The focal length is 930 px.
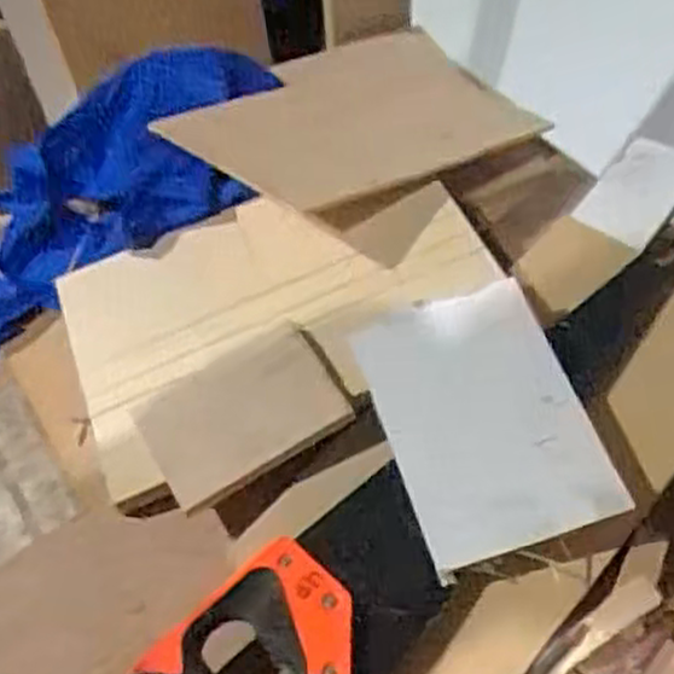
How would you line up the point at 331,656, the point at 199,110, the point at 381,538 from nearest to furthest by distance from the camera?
the point at 331,656
the point at 381,538
the point at 199,110

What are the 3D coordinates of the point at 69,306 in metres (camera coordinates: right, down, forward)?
(-0.203, -0.023, 0.722)

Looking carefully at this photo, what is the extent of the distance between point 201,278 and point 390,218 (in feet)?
0.489

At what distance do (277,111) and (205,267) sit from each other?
130 millimetres

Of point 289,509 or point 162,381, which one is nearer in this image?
point 289,509

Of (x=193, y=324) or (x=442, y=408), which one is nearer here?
(x=442, y=408)

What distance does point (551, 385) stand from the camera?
594 mm

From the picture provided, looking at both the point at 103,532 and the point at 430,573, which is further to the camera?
the point at 103,532

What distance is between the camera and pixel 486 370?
23.88 inches

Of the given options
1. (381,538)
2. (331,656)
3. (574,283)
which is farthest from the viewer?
(574,283)

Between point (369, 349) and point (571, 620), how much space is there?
22.0cm

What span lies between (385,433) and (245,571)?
127 mm

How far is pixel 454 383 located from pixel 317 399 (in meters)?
0.091

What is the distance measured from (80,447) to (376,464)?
224 mm

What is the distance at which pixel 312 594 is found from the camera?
53.8cm

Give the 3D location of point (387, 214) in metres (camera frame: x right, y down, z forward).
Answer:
(0.036, -0.089, 0.674)

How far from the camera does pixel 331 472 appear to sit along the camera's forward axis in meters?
0.602

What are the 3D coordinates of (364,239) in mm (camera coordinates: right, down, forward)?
(20, -72, 691)

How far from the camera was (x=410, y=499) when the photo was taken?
0.583 metres

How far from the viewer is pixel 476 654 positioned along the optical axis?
1.732ft

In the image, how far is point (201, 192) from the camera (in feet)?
2.398

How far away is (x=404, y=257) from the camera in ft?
2.214

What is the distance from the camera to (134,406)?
0.648 metres
